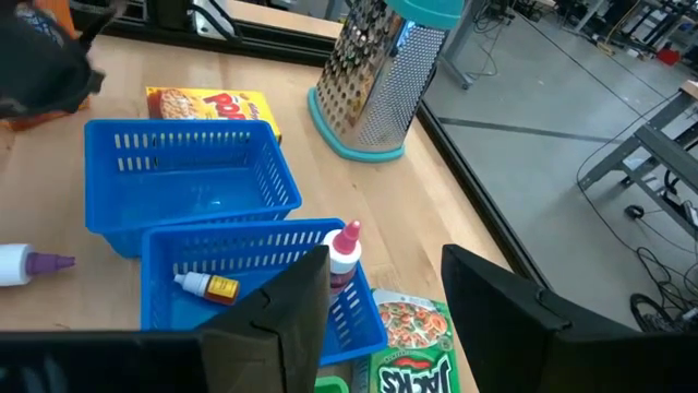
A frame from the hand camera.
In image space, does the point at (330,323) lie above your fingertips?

no

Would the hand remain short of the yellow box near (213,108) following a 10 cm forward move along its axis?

yes

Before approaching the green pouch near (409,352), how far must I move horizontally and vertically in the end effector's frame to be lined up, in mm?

right: 32, down: 142

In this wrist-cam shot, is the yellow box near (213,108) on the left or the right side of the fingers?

left

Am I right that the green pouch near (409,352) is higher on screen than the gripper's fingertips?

no

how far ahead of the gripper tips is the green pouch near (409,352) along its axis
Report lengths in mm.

108

